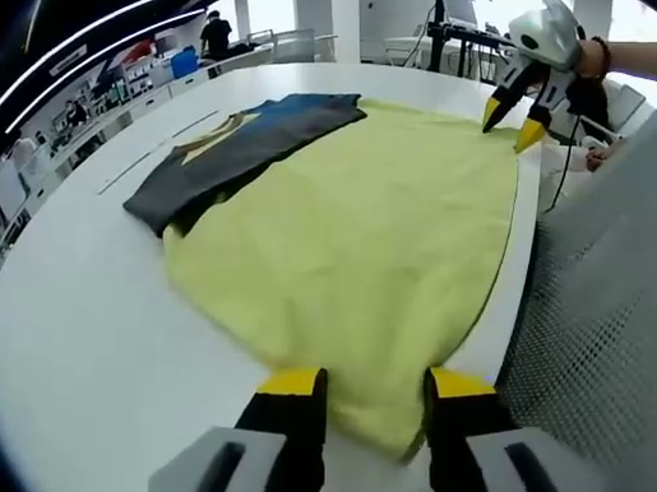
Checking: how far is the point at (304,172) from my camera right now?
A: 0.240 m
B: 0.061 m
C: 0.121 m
A
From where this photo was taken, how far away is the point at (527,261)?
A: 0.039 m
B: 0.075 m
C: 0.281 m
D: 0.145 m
D
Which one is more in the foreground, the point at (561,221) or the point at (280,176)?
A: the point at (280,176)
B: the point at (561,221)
B
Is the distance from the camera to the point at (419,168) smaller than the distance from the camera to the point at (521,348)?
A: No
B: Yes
A
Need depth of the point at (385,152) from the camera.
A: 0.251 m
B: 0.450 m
A
